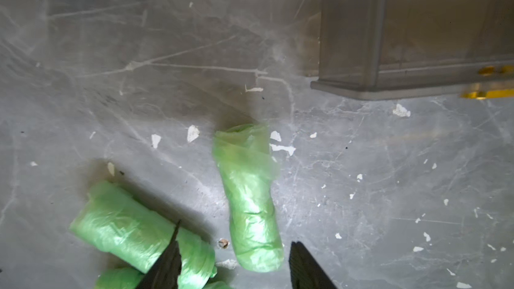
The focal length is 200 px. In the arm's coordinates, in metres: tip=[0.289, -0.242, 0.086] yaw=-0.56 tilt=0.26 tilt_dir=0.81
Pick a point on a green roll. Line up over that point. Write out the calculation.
Green roll: at (246, 165)
Where the gripper would land: (228, 198)
Error right in the picture ≈ 0.010 m
Error up in the picture ≈ 0.025 m
Picture right, in the arm's axes = (cos(yaw), sin(yaw)) = (cos(-0.56), sin(-0.56)) = (0.847, -0.531)
Picture up, in the arm's axes = (-sin(yaw), cos(yaw)) = (0.531, 0.847)
Move = error right · picture right + error up · picture up = 0.010 · (0.847, -0.531) + 0.025 · (0.531, 0.847) = (0.022, 0.016) m
New position = tip + move = (0.289, -0.242) + (0.022, 0.016) = (0.311, -0.226) m
Length of the move = √(0.022² + 0.016²) = 0.027 m
Lined up to begin with (within 0.02 m)? 0.027 ≥ 0.02, so no
